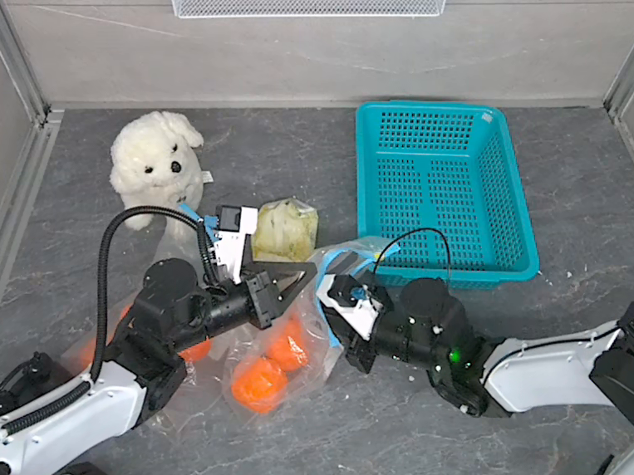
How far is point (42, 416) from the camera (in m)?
0.508
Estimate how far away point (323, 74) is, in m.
1.218
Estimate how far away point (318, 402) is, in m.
0.860
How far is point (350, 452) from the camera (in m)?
0.822
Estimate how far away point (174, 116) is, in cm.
94.4
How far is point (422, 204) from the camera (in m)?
1.071
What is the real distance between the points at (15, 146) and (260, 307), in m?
0.784
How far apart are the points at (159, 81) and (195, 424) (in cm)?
66.5
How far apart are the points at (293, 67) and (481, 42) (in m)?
0.364
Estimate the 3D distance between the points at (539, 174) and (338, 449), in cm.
61.8
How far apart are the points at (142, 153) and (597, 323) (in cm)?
74.6
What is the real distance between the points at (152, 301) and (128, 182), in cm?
33.0
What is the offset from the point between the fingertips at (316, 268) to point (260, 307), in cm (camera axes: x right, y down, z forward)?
-6.5, 2.9, -8.0
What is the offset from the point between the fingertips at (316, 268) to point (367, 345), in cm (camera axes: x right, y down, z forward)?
6.6, 9.9, 0.6
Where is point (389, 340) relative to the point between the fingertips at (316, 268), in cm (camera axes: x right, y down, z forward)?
9.1, 8.7, -0.9
